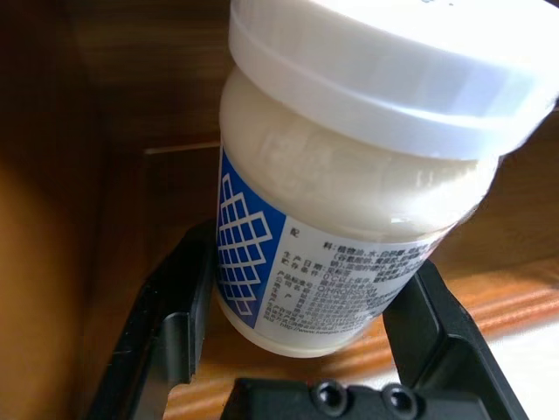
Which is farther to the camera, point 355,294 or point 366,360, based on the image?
point 366,360

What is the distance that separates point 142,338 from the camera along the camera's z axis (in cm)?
6.3

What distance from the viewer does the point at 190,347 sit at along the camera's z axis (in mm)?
73

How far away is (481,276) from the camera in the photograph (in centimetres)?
15.4

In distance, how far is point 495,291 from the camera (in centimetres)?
15.0

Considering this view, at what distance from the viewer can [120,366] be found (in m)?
0.06

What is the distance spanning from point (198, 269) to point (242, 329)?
0.02m

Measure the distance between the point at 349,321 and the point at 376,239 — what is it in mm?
29

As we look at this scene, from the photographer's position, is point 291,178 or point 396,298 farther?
point 396,298

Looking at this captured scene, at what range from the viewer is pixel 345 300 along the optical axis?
7.1cm

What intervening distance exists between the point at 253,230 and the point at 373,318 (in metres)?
0.04

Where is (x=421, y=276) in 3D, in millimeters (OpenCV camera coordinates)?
(33, 15, 80)

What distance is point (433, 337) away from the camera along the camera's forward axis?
0.234 feet

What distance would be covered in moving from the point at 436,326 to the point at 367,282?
19 millimetres

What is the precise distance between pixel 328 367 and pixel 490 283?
9.4 centimetres

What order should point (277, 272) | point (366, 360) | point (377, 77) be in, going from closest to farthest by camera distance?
point (377, 77) → point (277, 272) → point (366, 360)

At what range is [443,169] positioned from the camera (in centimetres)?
5.5

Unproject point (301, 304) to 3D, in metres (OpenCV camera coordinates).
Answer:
(0.005, 0.020, 0.073)

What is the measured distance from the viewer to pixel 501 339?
13.6 cm

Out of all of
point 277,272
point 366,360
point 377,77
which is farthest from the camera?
point 366,360

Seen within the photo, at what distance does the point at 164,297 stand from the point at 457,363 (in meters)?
0.06

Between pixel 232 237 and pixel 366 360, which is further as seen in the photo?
pixel 366 360

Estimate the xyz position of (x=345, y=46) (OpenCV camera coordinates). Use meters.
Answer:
(0.009, -0.022, 0.046)
